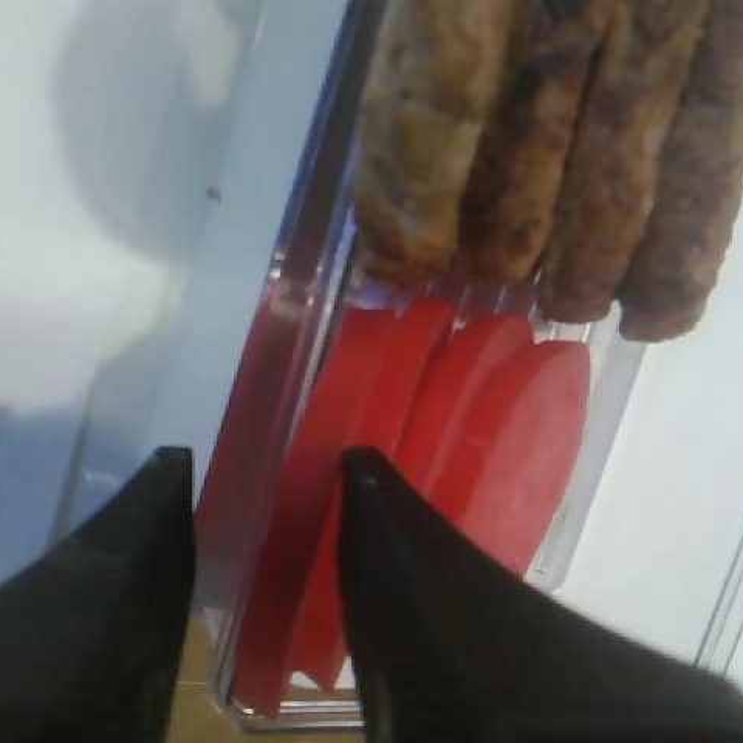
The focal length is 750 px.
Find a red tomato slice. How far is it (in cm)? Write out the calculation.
Position in the image: (262, 661)
Endpoints: (247, 703), (364, 309)
Apparent span = sqrt((364 - 247)^2 + (703 - 309)^2) = 411 px
True span ≈ 7.5 cm
Depth = focal length * true span / apparent span = 750 * 7.5 / 411 = 13.7 cm
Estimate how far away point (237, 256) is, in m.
0.171
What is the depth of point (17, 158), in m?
0.151
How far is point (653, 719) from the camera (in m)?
0.051
